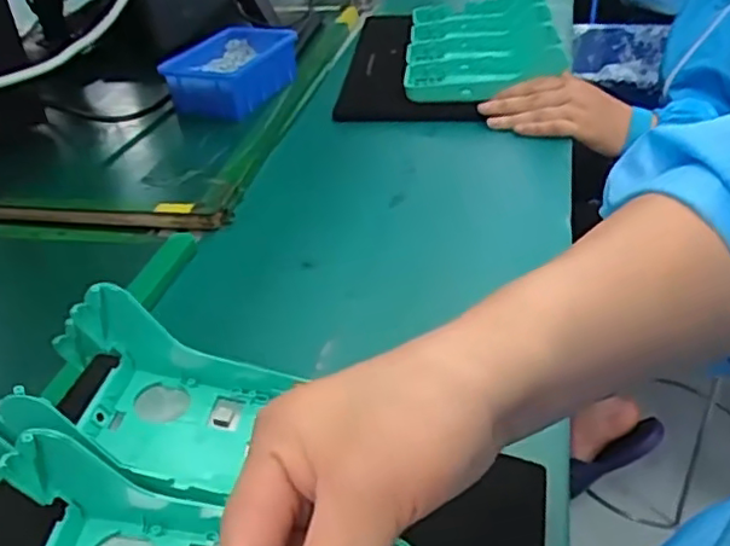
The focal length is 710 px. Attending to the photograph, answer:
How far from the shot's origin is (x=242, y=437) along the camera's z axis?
0.352m

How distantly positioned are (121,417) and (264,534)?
0.171 m

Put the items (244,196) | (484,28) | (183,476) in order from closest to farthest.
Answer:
(183,476), (244,196), (484,28)

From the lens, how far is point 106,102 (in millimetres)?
924

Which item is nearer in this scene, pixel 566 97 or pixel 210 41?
pixel 566 97

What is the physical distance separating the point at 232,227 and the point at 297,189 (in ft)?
0.267

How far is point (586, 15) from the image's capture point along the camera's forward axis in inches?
55.86

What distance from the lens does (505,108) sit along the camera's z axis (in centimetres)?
72.1

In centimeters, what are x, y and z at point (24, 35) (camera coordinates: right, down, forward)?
(-45.3, -31.6, 94.1)

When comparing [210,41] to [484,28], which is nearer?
[210,41]

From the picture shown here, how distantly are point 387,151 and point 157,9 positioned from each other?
29.6 cm

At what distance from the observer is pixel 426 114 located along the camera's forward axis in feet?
2.485

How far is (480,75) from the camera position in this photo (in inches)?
30.76

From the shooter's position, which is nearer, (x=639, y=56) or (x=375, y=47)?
(x=375, y=47)

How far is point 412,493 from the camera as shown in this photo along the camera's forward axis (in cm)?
20.7

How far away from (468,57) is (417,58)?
63 mm

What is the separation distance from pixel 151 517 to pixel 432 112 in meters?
0.549

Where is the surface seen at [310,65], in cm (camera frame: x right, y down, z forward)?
(-6.7, -25.3, 86.3)

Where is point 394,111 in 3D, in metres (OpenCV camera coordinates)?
(0.033, -0.179, 0.783)

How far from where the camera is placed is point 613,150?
72.3 centimetres

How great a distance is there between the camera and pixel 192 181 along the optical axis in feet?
2.135

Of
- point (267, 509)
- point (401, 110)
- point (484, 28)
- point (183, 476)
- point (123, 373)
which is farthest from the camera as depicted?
point (484, 28)

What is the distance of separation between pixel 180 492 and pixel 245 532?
0.105 meters
